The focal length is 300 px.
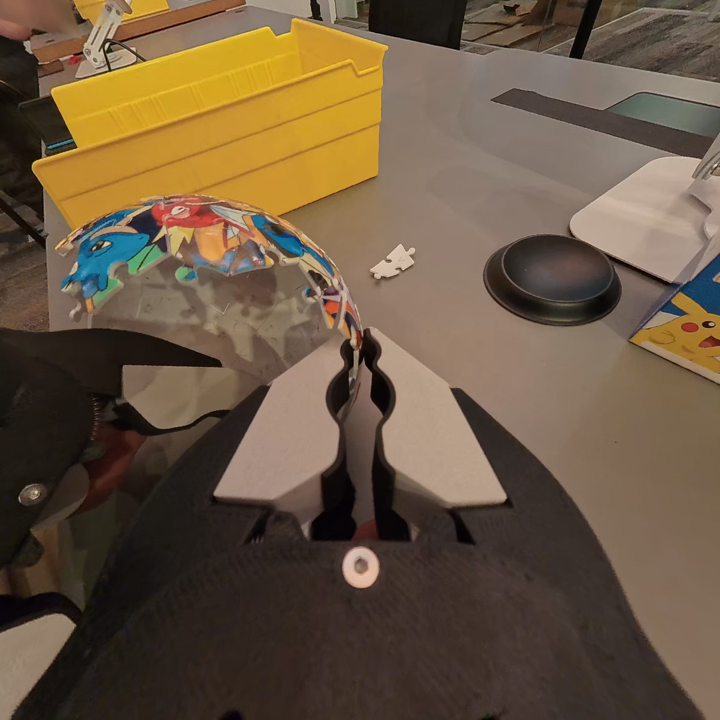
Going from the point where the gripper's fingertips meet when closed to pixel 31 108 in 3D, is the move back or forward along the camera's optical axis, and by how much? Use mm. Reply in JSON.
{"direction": "forward", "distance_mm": 240}

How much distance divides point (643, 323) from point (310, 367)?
0.670 feet

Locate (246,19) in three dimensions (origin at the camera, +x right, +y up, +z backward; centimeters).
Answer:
(-37.2, 111.8, -99.1)

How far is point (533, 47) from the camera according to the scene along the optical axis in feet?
7.854

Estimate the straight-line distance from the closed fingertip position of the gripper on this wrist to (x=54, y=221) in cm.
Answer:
46.7

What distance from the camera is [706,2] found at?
251.4 centimetres

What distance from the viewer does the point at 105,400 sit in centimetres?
11.8

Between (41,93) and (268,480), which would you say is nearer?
(268,480)

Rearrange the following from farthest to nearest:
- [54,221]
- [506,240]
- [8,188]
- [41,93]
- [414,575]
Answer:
1. [8,188]
2. [41,93]
3. [54,221]
4. [506,240]
5. [414,575]

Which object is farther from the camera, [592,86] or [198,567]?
[592,86]

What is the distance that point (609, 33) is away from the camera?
94.17 inches

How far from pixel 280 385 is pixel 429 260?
0.663 ft

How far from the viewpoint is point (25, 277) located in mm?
1572

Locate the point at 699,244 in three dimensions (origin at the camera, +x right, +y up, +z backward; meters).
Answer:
(0.249, 0.085, -0.222)

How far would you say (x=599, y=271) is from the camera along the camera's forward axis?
209 mm

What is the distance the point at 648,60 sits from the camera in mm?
2041

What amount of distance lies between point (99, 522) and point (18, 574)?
0.048 m

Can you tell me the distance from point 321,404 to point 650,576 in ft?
0.534

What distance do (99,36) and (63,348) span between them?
1277 millimetres

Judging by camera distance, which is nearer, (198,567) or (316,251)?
(198,567)

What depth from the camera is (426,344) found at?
209 mm

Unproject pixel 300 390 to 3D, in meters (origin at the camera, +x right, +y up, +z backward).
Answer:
(-0.018, -0.010, -0.093)

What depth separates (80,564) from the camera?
0.520 feet

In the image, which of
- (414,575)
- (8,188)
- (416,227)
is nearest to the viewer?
(414,575)

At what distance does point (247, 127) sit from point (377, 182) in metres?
0.142

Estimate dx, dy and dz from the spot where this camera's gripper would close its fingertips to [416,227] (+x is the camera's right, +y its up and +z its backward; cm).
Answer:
(5.2, 10.9, -12.9)

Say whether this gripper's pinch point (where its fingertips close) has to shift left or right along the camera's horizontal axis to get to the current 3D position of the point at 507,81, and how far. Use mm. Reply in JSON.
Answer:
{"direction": "right", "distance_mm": 215}
